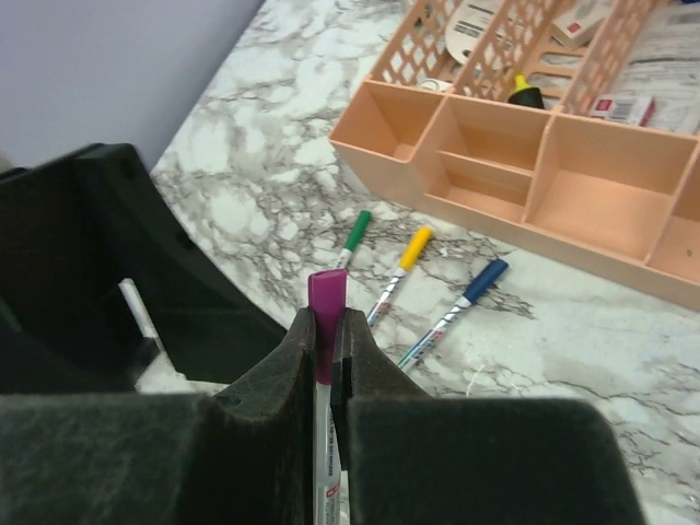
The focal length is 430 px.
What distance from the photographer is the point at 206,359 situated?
0.593 ft

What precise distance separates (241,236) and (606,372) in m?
0.372

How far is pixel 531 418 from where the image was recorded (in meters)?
0.033

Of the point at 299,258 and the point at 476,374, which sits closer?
the point at 476,374

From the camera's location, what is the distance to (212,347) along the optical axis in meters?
0.176

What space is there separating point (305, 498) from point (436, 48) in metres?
0.441

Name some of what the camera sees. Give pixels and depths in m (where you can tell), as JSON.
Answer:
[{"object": "purple cap", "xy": [326, 306], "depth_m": 0.142}, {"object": "whitish pen", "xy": [324, 459]}]

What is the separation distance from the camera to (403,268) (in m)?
0.373

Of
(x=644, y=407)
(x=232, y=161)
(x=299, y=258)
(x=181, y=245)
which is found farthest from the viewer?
(x=232, y=161)

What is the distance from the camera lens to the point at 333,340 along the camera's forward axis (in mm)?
126

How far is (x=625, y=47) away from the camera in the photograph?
343 millimetres

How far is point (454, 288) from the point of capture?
0.355 metres

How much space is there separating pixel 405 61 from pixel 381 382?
1.227 ft

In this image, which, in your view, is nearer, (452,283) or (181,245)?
(181,245)

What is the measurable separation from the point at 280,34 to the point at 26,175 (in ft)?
1.839

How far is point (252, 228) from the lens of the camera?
1.587 feet

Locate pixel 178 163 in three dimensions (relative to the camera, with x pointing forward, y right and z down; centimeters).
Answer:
(59.4, -24.0, -14.0)

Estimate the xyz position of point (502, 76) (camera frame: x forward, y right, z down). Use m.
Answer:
(0.375, 0.132, -0.165)
